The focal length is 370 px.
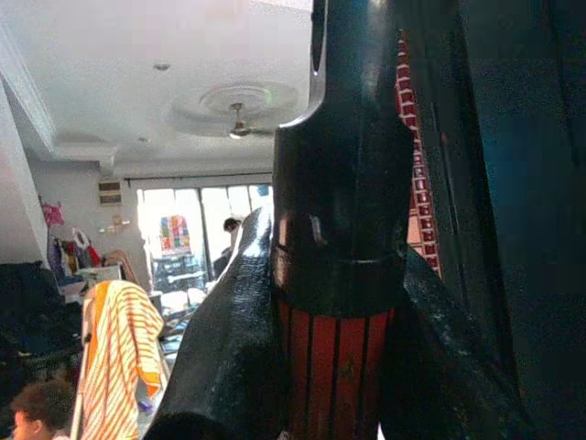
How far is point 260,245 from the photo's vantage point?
7.3cm

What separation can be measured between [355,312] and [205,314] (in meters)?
0.024

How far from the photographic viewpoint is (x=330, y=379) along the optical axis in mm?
63

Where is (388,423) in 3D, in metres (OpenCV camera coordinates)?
(0.016, 0.036, 0.065)

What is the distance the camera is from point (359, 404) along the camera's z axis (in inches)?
2.54

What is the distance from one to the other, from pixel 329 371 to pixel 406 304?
0.68 inches

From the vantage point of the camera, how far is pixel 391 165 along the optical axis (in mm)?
58

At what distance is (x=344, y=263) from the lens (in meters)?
0.058

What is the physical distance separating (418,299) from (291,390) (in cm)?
2.7

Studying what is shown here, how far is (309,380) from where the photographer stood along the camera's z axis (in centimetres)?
6.3

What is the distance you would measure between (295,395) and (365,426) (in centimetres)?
1.4

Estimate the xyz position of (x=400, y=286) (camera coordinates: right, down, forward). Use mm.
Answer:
(18, 11, 62)

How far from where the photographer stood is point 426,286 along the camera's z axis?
0.067 m

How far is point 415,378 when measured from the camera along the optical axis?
0.058 m

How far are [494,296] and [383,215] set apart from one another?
621mm

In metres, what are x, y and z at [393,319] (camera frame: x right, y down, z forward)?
(0.016, 0.017, 0.063)

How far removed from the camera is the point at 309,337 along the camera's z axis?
0.201 feet

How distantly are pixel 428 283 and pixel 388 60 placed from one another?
3.9 cm
